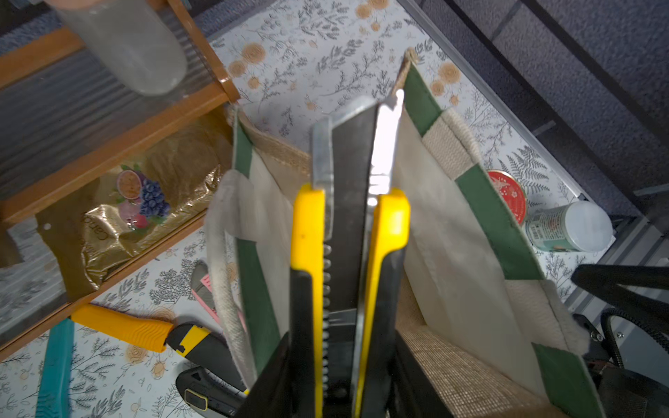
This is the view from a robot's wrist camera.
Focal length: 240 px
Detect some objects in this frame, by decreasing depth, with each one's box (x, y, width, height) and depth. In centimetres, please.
- red lid can: [488, 170, 39, 55], 37.4 cm
- white bottle: [525, 201, 88, 51], 33.2 cm
- pink gray utility knife: [191, 263, 55, 68], 33.2 cm
- black utility knife: [176, 367, 69, 51], 30.3 cm
- gold foil package: [36, 112, 196, 188], 28.8 cm
- frosted plastic bottle: [46, 0, 141, 96], 17.9 cm

